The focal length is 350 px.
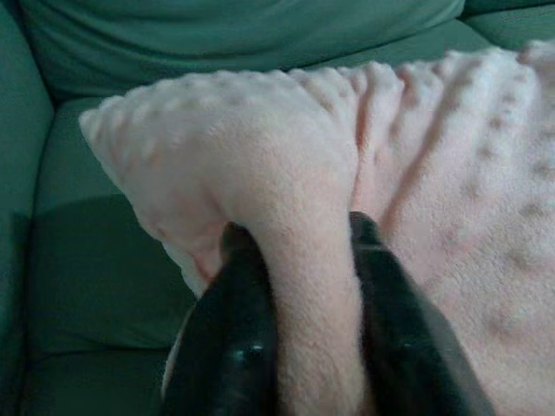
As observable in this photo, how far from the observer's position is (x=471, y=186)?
0.349ft

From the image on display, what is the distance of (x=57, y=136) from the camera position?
34.2 cm

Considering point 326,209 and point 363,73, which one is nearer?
point 326,209

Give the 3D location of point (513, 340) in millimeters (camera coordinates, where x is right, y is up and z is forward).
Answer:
(54, -31, 81)

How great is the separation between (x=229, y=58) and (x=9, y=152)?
0.21 m

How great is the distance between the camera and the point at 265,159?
0.232 ft

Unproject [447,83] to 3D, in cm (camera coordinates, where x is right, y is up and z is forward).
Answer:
(6.7, 5.0, 14.1)

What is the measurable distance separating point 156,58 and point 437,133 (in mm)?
293

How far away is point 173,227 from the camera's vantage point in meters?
0.13

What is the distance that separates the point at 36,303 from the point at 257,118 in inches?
10.60

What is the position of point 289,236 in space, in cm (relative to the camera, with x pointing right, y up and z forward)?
(0.1, -0.5, 6.4)

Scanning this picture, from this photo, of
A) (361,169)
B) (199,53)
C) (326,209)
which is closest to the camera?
(326,209)

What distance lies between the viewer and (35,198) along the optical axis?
12.09 inches

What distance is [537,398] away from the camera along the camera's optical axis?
0.07 m

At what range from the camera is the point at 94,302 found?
25.6cm

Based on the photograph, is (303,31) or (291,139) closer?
(291,139)

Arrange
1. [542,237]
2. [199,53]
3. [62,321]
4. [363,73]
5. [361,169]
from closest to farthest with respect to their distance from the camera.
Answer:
[542,237] < [361,169] < [363,73] < [62,321] < [199,53]

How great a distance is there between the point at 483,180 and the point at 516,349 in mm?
50

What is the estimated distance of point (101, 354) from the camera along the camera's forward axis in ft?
0.80

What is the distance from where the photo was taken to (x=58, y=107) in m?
0.36

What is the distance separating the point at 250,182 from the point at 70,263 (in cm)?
26.0

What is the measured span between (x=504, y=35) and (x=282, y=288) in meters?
0.53

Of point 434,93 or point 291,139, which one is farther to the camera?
point 434,93
